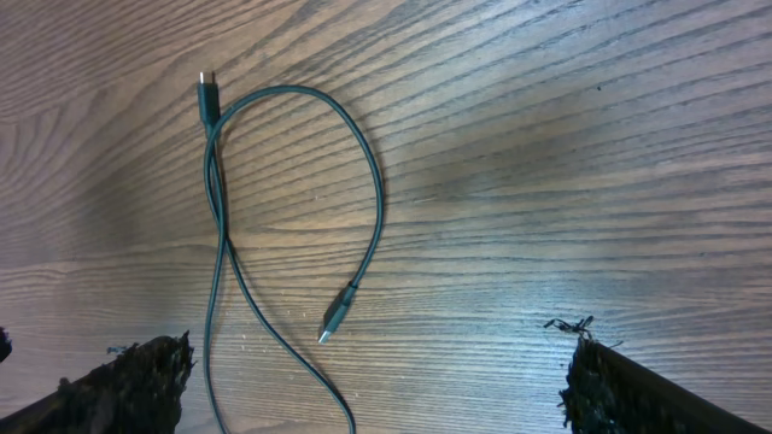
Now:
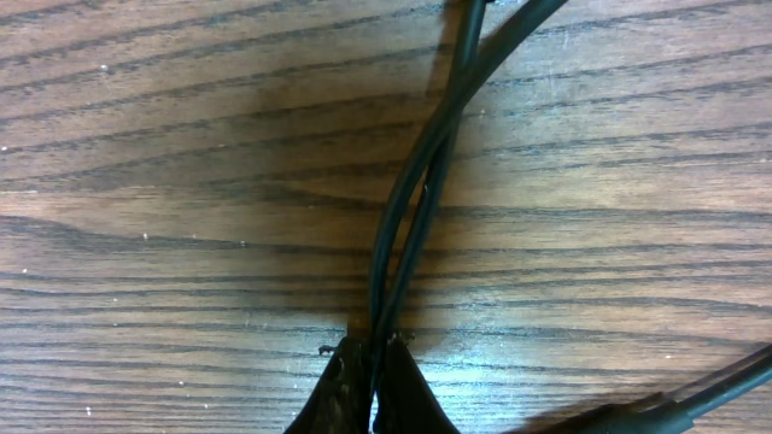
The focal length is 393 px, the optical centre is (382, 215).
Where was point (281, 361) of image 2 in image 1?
[279, 290]
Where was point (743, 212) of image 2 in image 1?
[413, 222]
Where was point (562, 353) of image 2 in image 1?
[370, 282]
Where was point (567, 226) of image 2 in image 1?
[355, 233]
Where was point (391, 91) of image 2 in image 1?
[289, 194]
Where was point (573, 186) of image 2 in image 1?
[352, 218]
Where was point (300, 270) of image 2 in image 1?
[278, 256]
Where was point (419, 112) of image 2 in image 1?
[299, 199]
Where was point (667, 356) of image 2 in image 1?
[408, 281]
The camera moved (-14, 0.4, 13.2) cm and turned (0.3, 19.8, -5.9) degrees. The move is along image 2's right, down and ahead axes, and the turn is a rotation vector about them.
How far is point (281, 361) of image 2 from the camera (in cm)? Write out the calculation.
In image 1: (279, 290)
Lens distortion: small
Without the rotation = (279, 290) rotated by (-0.3, -19.8, 5.9) degrees = (103, 285)
Parallax in x = 103 - 281 = -178 px
Pixels from centre = 103 - 382 = -279 px
Depth = (focal length * move right - pixels from centre * move ahead) / parallax = (393 * (-14) - (-279) * 13.2) / (-178) = (-5502 - (-3682.8)) / (-178) = -1819.2 / (-178) = 10.2 cm
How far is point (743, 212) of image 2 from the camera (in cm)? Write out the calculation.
In image 1: (413, 222)
Lens distortion: small
Without the rotation = (413, 222) rotated by (-0.3, -19.8, 5.9) degrees = (274, 220)
Parallax in x = 274 - 743 = -469 px
Pixels from centre = 274 - 382 = -108 px
Depth = (focal length * move right - pixels from centre * move ahead) / parallax = (393 * (-14) - (-108) * 13.2) / (-469) = (-5502 - (-1425.6)) / (-469) = -4076.4 / (-469) = 8.7 cm
